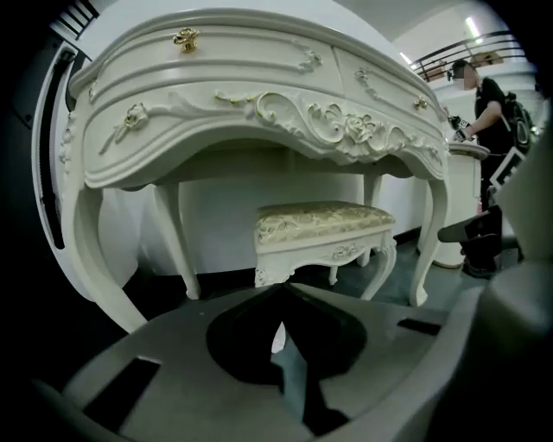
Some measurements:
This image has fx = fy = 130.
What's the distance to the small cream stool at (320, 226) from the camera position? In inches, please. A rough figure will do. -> About 9 inches.
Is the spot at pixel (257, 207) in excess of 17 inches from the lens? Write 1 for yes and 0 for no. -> 1
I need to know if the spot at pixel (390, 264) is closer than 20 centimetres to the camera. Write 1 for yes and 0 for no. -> 0
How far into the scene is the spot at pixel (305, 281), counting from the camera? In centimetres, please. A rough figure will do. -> It's about 63 centimetres away.
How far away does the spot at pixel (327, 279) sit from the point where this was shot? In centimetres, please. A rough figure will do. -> Roughly 64 centimetres.
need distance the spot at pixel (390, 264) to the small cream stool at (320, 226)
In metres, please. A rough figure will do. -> Around 0.28 metres.
